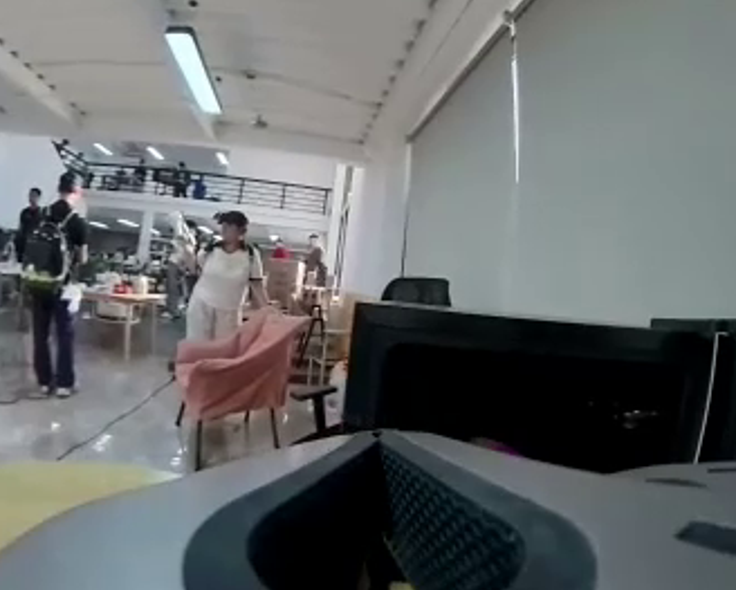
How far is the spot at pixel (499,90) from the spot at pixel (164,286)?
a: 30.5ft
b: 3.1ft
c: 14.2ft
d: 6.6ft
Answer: c: 14.2ft
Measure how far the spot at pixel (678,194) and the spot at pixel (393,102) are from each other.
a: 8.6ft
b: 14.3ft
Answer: a: 8.6ft
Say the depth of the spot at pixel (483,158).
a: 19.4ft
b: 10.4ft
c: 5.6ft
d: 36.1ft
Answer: c: 5.6ft
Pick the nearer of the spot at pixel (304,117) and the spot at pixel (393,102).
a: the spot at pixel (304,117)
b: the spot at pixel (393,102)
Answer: b: the spot at pixel (393,102)
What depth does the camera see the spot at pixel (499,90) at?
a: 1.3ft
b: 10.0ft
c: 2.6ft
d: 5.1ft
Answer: d: 5.1ft
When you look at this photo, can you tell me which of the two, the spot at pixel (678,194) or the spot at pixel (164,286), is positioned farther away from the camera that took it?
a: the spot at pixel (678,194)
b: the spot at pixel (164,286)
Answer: b: the spot at pixel (164,286)
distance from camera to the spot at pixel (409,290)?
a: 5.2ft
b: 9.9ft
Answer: a: 5.2ft
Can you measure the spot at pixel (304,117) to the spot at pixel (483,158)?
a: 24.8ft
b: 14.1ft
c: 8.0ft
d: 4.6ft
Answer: c: 8.0ft
